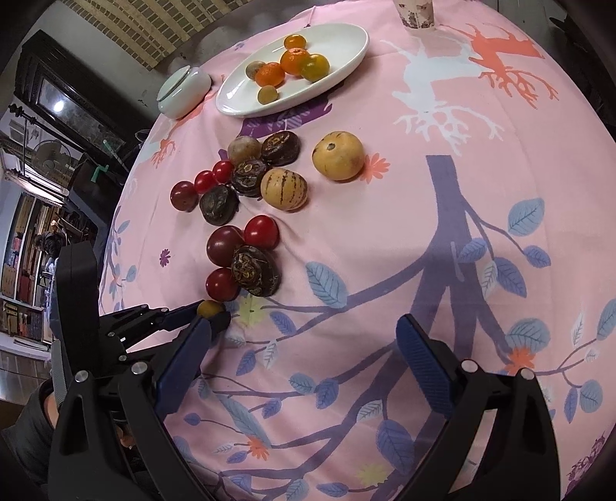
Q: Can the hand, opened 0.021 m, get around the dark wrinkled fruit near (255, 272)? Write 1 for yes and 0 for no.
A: 0
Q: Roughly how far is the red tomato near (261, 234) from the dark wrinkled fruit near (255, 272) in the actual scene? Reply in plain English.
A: approx 0.036 m
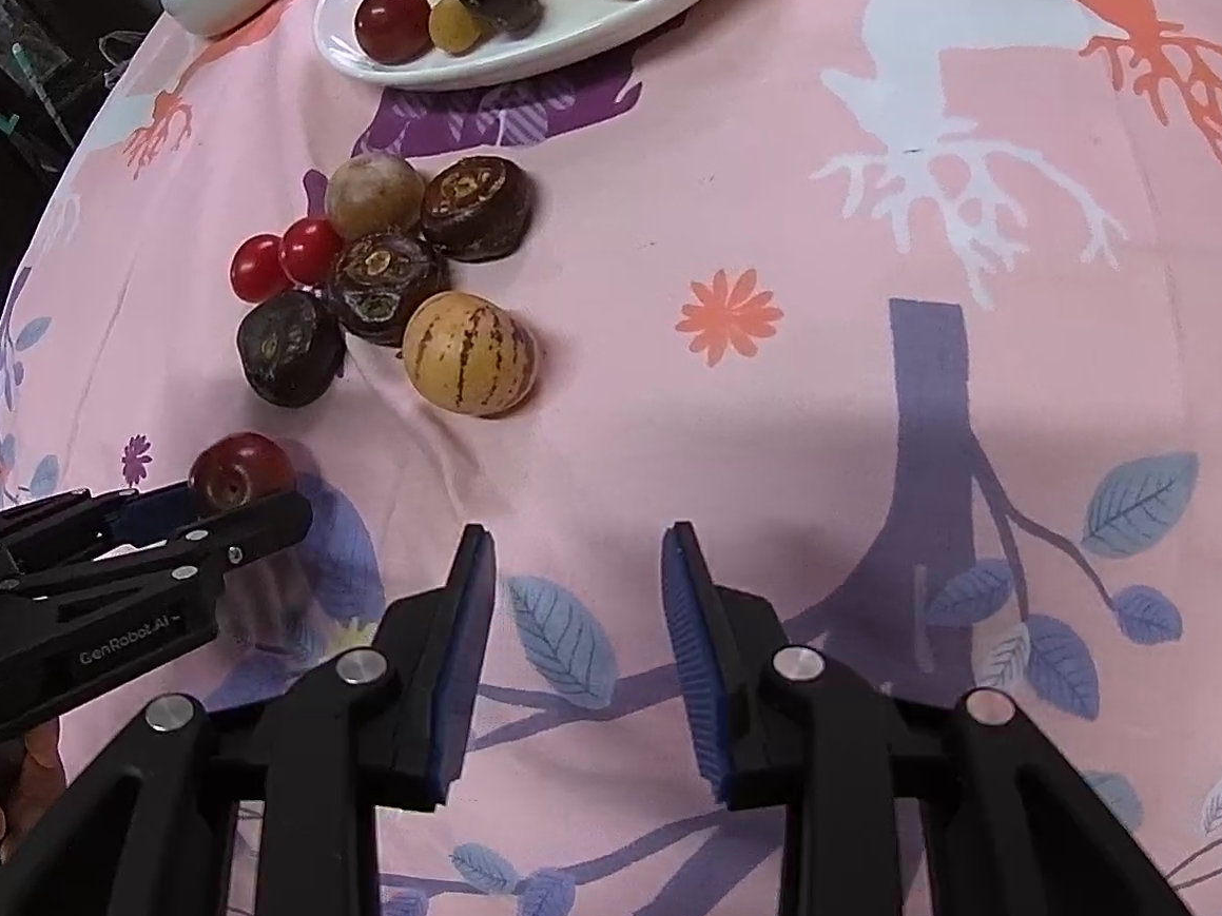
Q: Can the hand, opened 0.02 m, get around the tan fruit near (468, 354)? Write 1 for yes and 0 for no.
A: 0
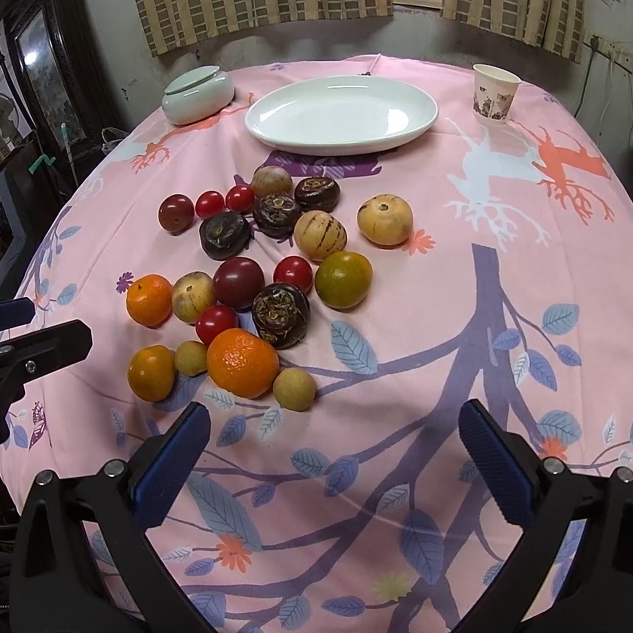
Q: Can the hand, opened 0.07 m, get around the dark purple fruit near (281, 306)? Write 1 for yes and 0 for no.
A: 1
